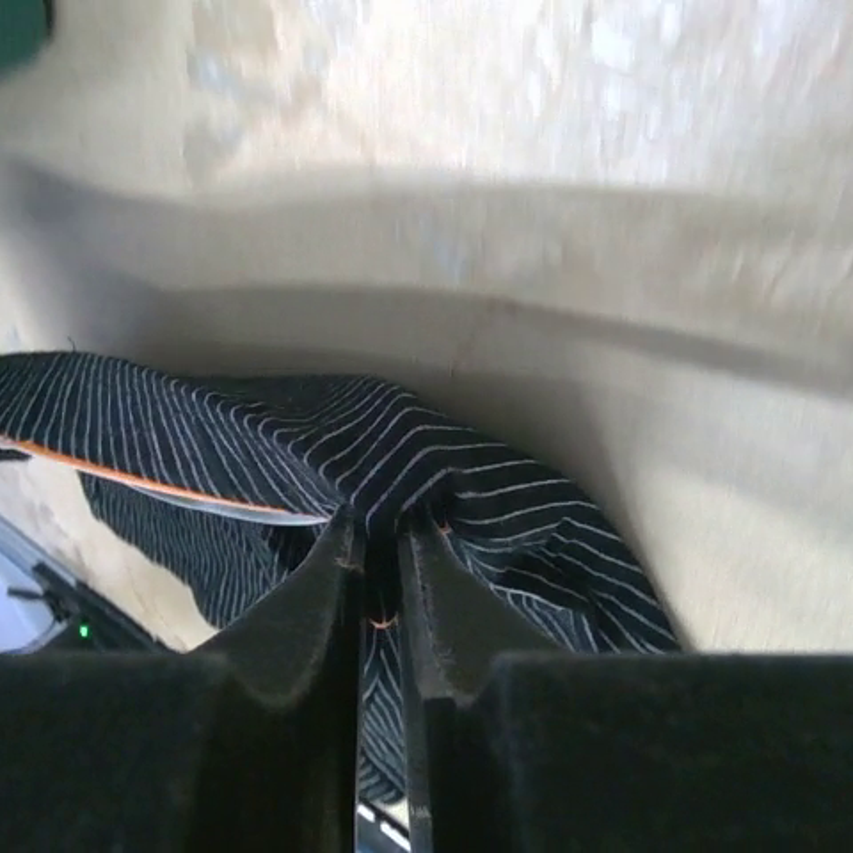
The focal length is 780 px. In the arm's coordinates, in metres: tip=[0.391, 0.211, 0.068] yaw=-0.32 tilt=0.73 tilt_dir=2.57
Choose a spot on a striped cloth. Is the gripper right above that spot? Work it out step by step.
Striped cloth: pixel (223, 462)
Spot straight below the gripper: (445, 465)
Gap right in the image ~ -0.053 m
Gap up in the image ~ -0.019 m
Image right, in the arm's axes = (cos(yaw), sin(yaw)) = (cos(-0.32), sin(-0.32)) = (0.949, -0.315)
Image up, in the arm's axes = (-sin(yaw), cos(yaw)) = (0.315, 0.949)
Move = gap right * image right + gap up * image up = -0.053 * (0.949, -0.315) + (-0.019) * (0.315, 0.949) = (-0.056, -0.001) m
New position = tip + move = (0.391, 0.211) + (-0.056, -0.001) = (0.335, 0.210) m
Length of the move = sqrt((-0.056)**2 + (-0.001)**2) = 0.056 m
Lined up (within 0.02 m)? 0.056 >= 0.02, so no
